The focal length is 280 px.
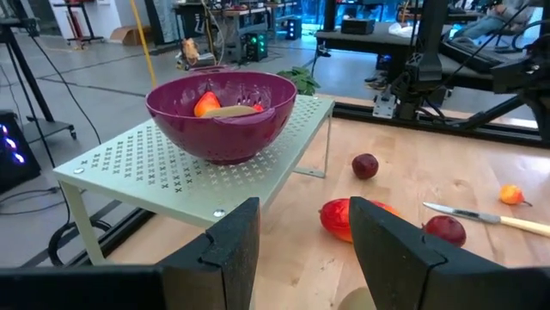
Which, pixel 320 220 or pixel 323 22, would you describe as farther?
pixel 323 22

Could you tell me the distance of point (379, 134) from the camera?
26.56 inches

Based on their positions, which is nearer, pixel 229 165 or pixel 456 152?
pixel 229 165

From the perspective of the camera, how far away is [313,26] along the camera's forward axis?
591.7 cm

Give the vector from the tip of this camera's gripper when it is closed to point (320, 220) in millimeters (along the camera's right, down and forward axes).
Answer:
(52, 69, 286)

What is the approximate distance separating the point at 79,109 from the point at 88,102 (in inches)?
10.18

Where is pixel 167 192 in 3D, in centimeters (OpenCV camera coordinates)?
(-9.9, 3.1, 25.0)

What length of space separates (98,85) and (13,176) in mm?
2165

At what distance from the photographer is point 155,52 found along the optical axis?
17.019 ft

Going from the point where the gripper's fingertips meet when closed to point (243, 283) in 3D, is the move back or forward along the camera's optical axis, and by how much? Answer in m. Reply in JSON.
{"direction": "back", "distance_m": 0.031}

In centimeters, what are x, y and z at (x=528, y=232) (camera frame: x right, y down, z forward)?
(36.8, 10.8, 40.3)

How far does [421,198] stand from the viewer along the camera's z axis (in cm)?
47.1

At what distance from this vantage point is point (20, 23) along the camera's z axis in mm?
1963

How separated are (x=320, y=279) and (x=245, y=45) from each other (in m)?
4.98

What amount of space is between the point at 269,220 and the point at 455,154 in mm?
439

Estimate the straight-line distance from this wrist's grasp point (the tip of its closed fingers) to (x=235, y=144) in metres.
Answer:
0.14

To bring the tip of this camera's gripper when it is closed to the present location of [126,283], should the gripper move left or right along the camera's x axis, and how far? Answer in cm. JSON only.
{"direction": "left", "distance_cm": 3.0}

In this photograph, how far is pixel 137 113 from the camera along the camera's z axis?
114.01 inches

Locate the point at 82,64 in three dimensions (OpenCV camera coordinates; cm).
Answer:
(-329.2, -157.8, 464.1)

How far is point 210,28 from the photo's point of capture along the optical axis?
14.374ft

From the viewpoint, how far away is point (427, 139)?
650 mm

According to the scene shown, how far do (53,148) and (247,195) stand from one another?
107.34 inches

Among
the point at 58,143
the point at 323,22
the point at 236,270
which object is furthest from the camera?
the point at 58,143

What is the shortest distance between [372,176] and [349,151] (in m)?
0.10

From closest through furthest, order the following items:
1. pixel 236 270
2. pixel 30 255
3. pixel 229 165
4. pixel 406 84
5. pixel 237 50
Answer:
pixel 236 270 < pixel 229 165 < pixel 406 84 < pixel 30 255 < pixel 237 50

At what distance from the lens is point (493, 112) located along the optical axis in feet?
2.03

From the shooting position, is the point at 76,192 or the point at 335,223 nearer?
the point at 76,192
